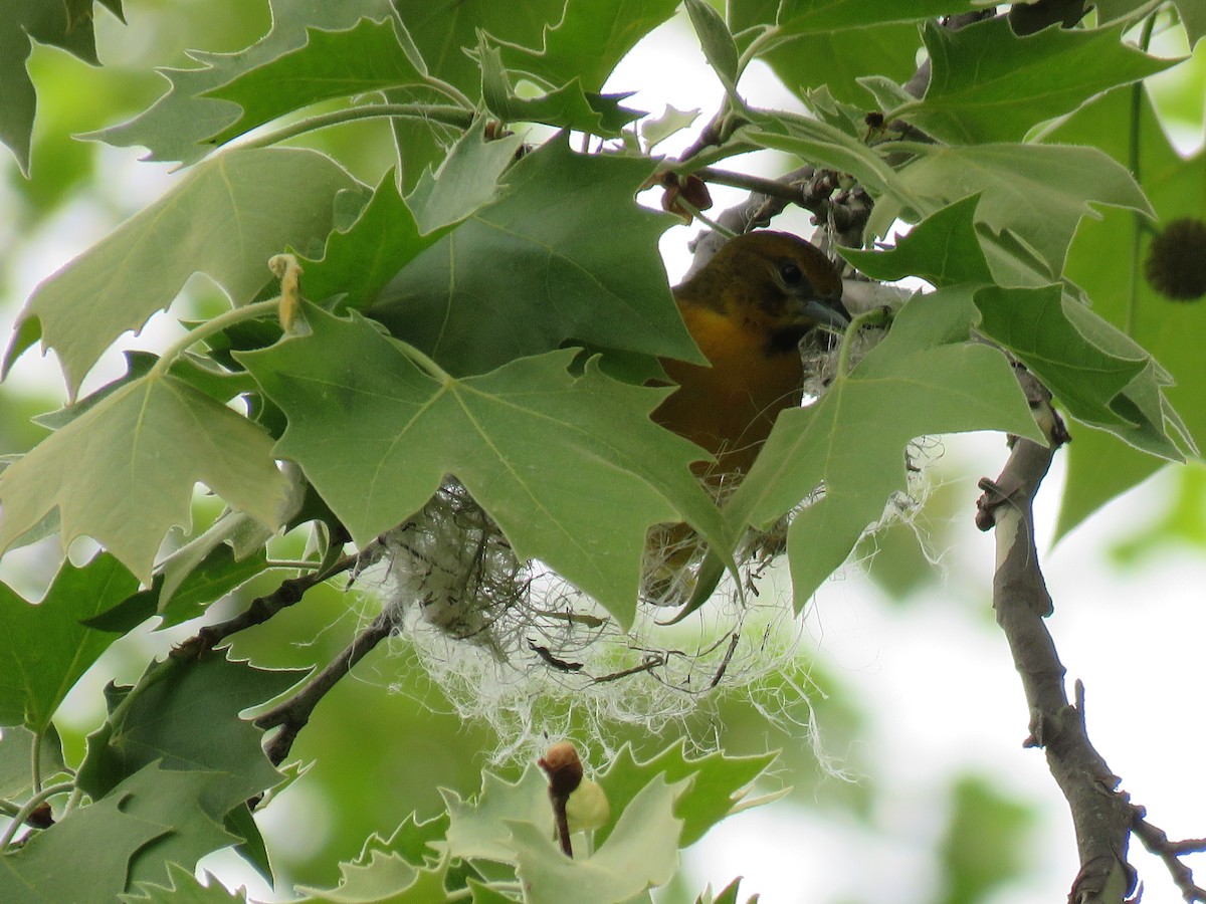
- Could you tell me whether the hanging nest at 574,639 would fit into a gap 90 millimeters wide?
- No
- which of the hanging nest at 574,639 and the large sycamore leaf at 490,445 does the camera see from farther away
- The hanging nest
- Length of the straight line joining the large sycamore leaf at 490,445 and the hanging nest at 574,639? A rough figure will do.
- ~16 centimeters
